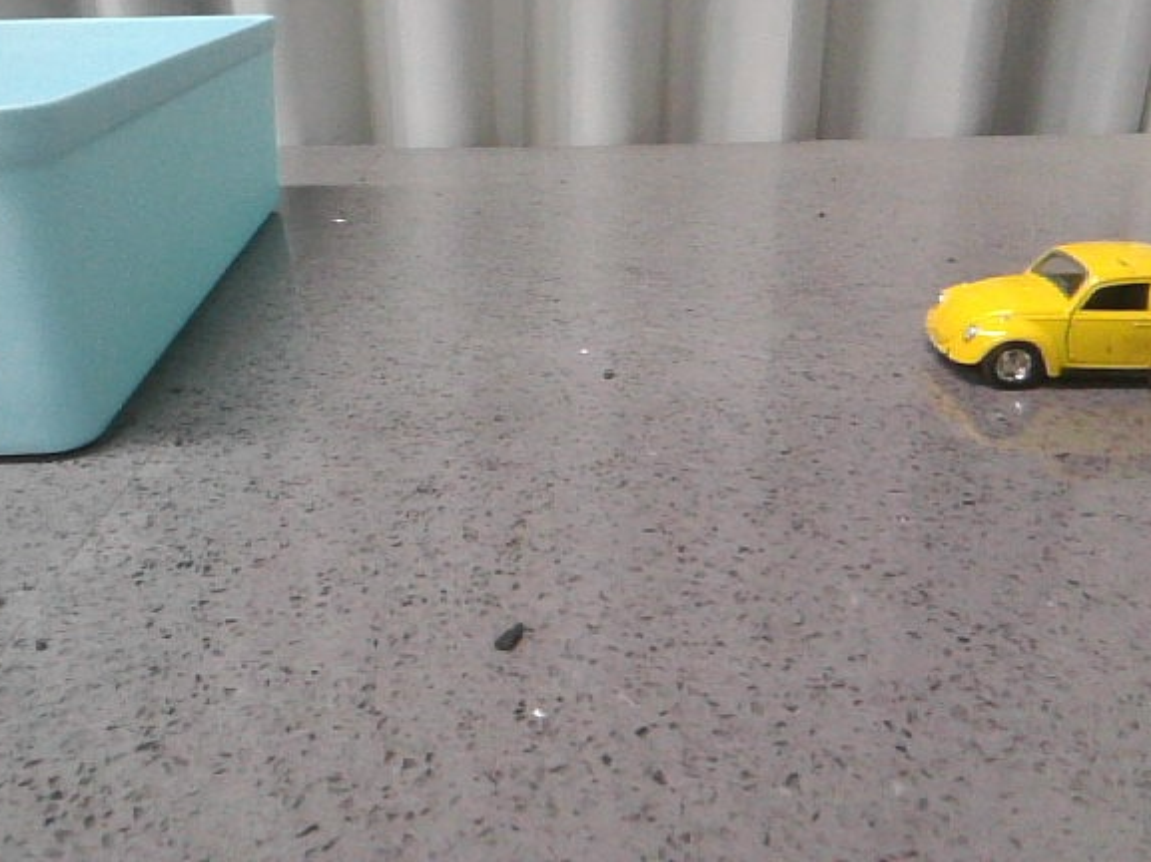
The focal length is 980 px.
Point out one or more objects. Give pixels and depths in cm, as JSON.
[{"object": "yellow toy beetle car", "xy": [1078, 304], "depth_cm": 31.5}, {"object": "grey pleated curtain", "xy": [397, 24], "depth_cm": 71.0}]
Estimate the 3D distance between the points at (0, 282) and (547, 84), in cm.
57.9
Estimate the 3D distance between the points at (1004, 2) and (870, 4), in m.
0.120
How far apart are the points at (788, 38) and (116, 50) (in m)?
0.443
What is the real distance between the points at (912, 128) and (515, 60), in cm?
30.7
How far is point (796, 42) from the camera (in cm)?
70.5
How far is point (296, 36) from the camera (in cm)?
71.9
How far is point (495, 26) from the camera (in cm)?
74.8
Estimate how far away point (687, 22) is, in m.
0.767
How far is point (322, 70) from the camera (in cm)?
74.1
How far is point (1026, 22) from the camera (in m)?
0.766
